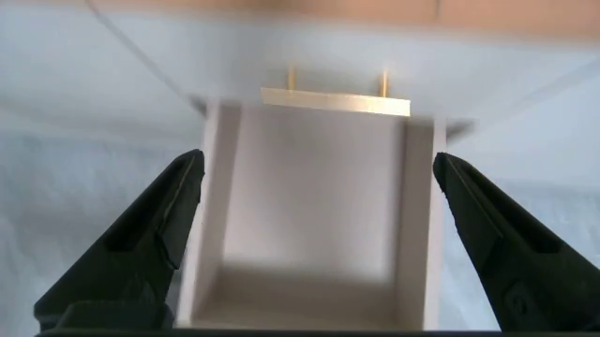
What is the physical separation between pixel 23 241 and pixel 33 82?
2.640ft

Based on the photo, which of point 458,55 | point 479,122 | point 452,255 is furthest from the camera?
point 452,255

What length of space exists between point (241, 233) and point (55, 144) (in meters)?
0.843

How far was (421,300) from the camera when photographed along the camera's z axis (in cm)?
44.3

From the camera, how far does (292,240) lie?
1.858 ft

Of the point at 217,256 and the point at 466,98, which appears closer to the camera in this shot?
the point at 466,98

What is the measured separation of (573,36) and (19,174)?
135.4 cm

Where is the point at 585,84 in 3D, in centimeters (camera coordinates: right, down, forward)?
(27.2, -7.8, 29.0)

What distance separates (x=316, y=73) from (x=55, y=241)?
3.518 feet

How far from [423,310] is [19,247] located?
118.2cm

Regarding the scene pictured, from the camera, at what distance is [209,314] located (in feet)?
1.559

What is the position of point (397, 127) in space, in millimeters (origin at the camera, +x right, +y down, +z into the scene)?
(189, -76, 594)

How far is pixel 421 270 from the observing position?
0.450 metres

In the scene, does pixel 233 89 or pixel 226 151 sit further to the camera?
pixel 226 151

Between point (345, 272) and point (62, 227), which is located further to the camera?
point (62, 227)

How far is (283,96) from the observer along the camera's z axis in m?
0.324

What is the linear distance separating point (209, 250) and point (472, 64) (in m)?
0.427

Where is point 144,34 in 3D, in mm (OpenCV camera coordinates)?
(-133, -115, 263)

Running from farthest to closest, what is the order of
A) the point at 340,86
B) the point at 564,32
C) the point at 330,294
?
the point at 330,294, the point at 340,86, the point at 564,32

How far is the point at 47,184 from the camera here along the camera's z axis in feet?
3.235

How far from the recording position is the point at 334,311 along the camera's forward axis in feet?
1.777

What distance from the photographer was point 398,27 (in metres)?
0.208

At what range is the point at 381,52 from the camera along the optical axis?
26.2 centimetres
